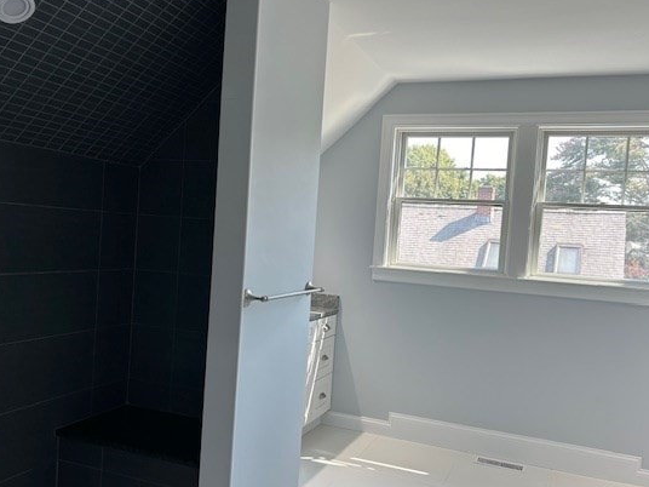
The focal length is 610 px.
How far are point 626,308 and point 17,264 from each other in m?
2.98

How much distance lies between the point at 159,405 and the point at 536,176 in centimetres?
239

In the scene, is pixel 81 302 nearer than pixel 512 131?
Yes

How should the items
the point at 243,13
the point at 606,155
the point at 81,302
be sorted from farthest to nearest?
the point at 606,155
the point at 81,302
the point at 243,13

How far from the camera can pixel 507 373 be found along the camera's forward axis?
11.6ft

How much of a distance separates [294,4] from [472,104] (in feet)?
5.45

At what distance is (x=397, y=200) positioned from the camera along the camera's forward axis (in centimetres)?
383

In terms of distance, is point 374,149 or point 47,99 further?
point 374,149

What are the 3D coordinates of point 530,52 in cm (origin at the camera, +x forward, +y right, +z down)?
(306, 104, -96)

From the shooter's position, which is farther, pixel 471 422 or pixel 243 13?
pixel 471 422

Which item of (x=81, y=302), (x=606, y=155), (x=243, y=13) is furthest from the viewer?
(x=606, y=155)

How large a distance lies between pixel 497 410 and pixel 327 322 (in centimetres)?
113

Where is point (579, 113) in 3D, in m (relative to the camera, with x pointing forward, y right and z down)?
(3.38, 1.42, -0.72)

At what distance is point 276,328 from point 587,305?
6.36 feet

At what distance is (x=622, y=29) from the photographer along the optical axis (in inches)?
106

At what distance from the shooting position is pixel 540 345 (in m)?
3.47

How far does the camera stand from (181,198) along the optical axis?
8.96 ft

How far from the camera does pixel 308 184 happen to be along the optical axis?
254 cm

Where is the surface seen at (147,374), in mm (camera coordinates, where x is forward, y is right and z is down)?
(2809, -817, 606)

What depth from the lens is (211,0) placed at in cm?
213

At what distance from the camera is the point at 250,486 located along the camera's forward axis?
2226 mm

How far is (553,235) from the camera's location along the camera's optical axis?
3.49m

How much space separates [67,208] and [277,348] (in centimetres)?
102
